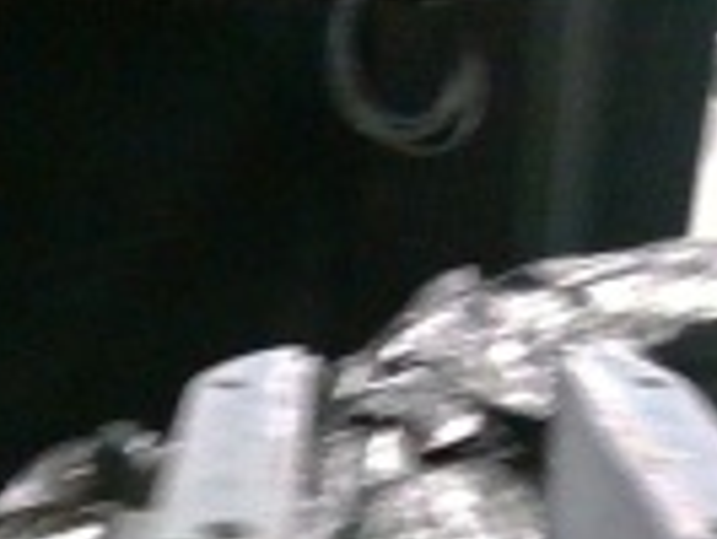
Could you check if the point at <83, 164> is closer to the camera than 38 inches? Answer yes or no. no
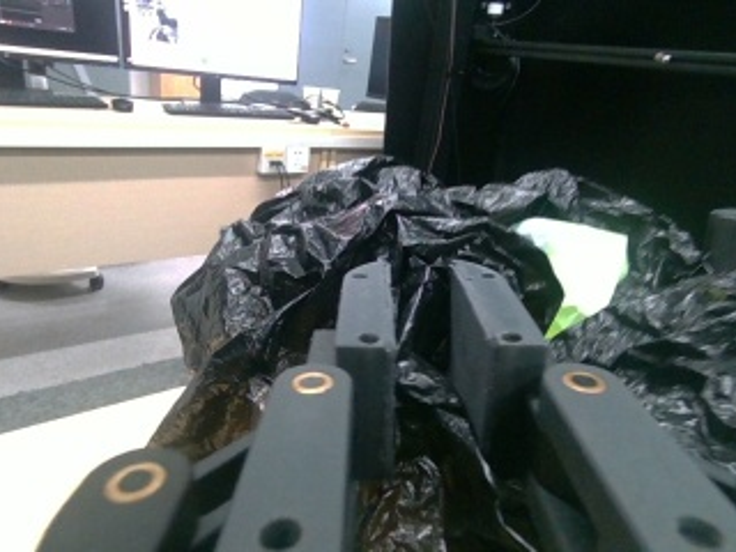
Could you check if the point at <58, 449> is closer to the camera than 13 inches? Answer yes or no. no
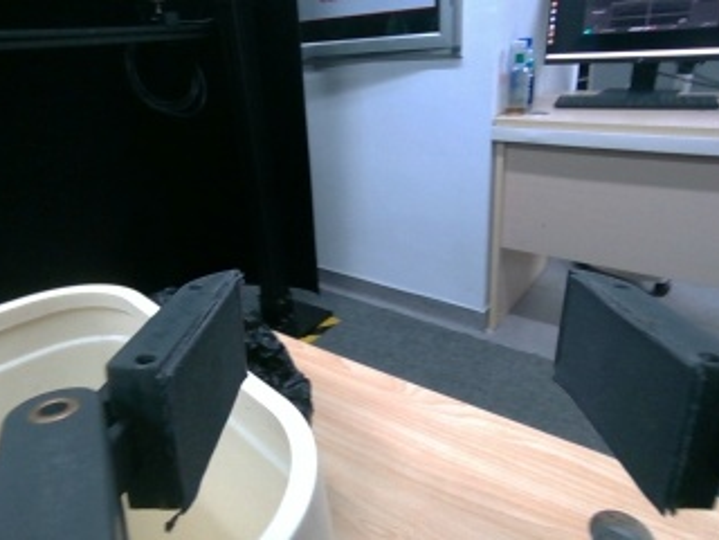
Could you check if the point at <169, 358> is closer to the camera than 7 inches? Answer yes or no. yes
